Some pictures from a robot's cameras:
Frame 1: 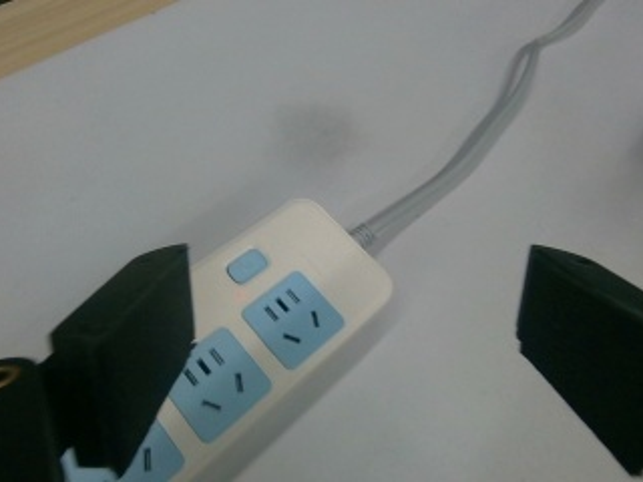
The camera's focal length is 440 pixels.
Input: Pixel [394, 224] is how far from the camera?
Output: 262 mm
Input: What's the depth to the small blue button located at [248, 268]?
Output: 203 mm
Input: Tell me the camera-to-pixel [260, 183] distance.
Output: 262 mm
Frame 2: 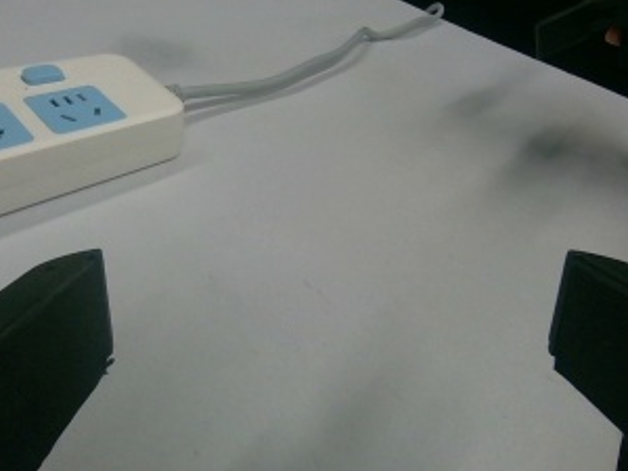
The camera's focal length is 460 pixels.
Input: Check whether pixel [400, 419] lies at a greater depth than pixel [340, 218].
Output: No
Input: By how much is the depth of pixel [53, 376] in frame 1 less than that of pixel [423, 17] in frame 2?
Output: 460 mm
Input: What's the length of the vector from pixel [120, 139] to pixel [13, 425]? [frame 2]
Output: 169 mm
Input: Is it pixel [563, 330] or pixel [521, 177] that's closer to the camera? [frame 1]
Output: Pixel [563, 330]
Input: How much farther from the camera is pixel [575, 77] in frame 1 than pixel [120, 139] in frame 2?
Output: 149 mm
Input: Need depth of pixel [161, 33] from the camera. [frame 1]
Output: 309 mm
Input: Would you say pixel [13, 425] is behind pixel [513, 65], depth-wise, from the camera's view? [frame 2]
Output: No
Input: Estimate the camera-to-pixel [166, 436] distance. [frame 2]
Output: 141 mm
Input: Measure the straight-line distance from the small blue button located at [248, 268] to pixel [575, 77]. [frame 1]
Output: 319 mm
